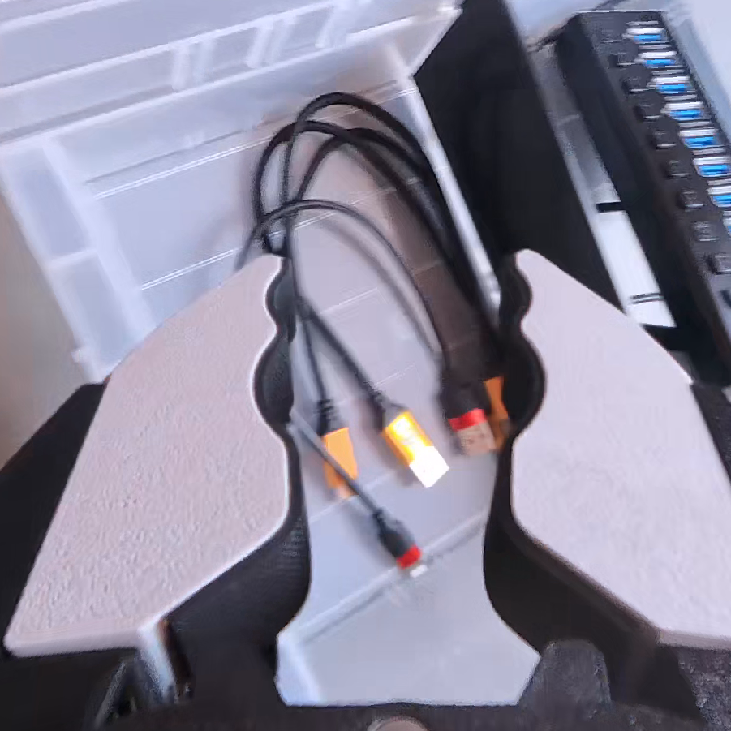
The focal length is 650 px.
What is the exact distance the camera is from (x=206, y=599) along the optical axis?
2.71 inches

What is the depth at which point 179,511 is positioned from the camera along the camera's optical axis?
0.254 ft

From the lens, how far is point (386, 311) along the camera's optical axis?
0.26 meters

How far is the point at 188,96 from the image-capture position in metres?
0.19

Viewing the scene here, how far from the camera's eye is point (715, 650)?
0.06m

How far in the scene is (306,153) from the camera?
9.78 inches

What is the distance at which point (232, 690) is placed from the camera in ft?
0.20

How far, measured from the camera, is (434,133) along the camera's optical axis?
0.26 meters

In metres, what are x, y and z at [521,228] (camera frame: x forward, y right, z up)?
(0.234, 0.058, 0.053)

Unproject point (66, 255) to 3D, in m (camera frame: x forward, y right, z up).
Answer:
(0.182, -0.081, 0.032)

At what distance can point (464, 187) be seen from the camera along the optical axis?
26.0 cm

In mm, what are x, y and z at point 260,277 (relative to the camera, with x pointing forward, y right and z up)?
(117, -18, 17)
